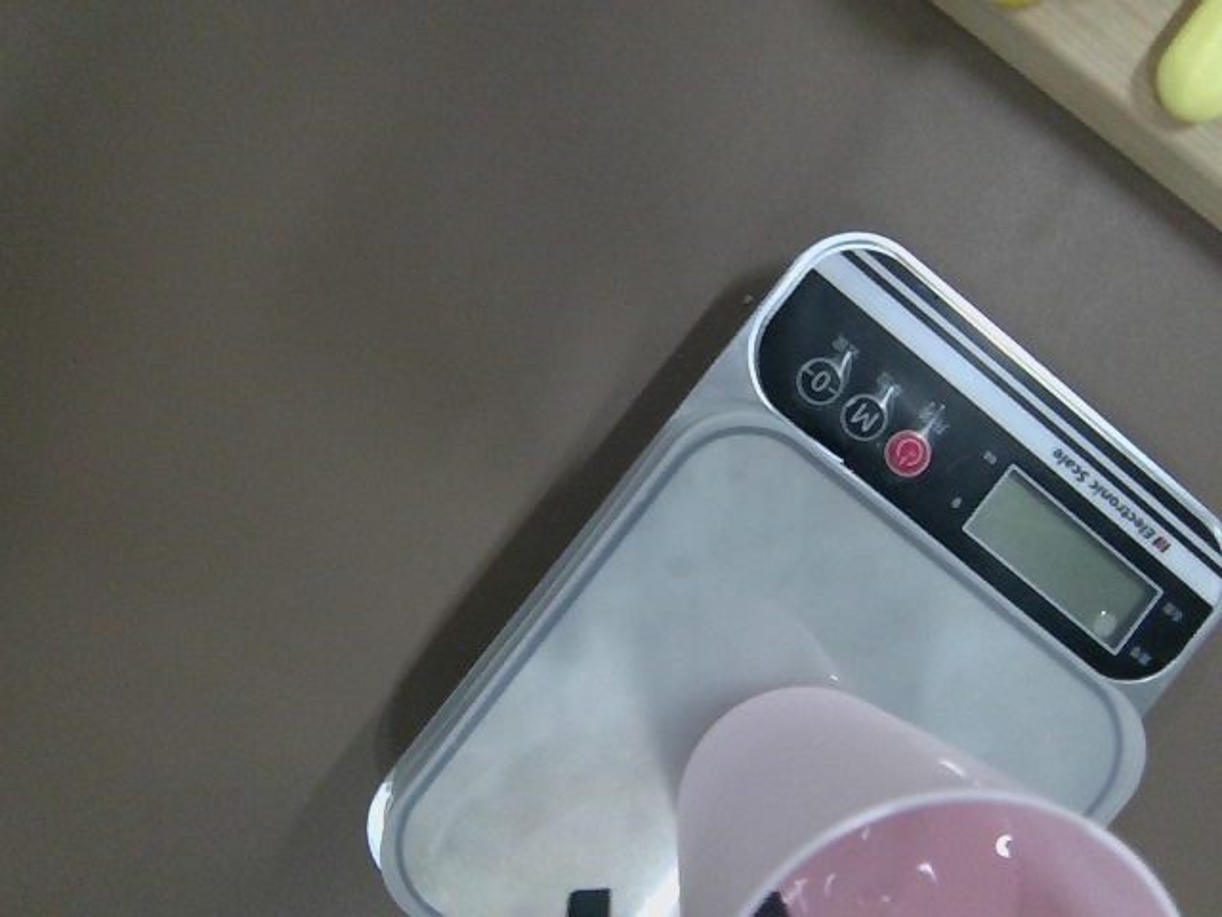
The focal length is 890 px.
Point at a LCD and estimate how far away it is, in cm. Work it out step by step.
Pixel: (1020, 524)
Endpoints: (987, 496), (1134, 622)
Apparent size = sqrt((1134 - 987)**2 + (622 - 496)**2) = 194 px
Physical size ~ 5.3 cm
Distance from the camera = focal length * physical size / apparent size = 890 * 5.3 / 194 = 24.3 cm
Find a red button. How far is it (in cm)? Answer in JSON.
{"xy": [909, 453], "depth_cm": 22.4}
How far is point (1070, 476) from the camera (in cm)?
22.8
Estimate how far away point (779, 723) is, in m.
0.20
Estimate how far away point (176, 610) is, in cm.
23.7
